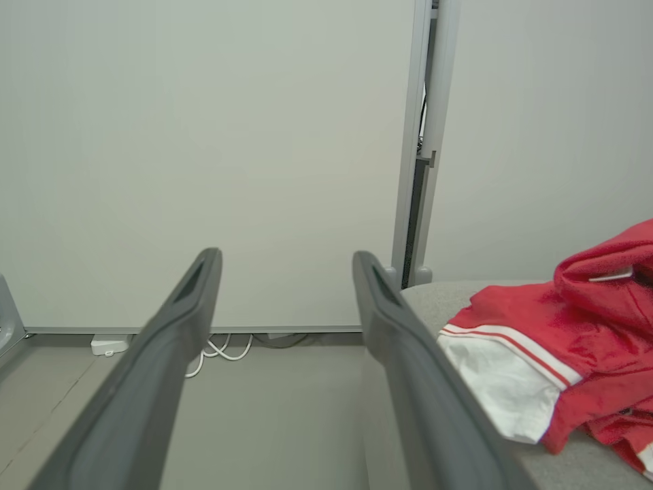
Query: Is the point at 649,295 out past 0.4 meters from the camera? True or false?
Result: false
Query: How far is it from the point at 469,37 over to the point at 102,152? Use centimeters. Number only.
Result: 73.1
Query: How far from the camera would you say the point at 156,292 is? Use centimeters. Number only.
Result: 75.9
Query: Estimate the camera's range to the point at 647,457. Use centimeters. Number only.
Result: 22.8
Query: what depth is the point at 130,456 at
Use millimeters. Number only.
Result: 52
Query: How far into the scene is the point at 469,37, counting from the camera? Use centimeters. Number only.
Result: 60.5
